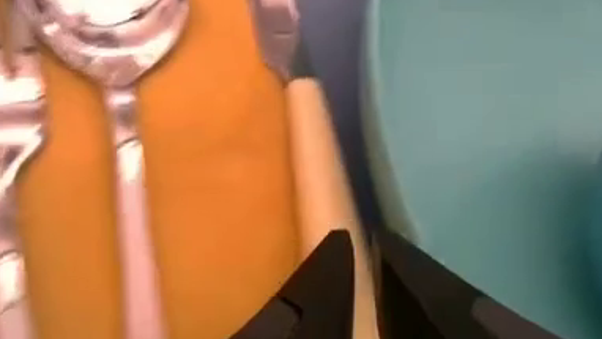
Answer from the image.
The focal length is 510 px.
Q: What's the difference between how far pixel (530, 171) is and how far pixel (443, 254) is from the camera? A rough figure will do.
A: Approx. 33 millimeters.
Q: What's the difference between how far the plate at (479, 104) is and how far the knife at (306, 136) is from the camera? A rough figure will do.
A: Approx. 53 millimeters.
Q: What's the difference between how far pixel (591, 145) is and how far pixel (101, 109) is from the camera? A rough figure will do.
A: Approx. 70 millimeters.
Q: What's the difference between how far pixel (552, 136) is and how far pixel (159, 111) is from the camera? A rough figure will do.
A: Approx. 65 millimeters.
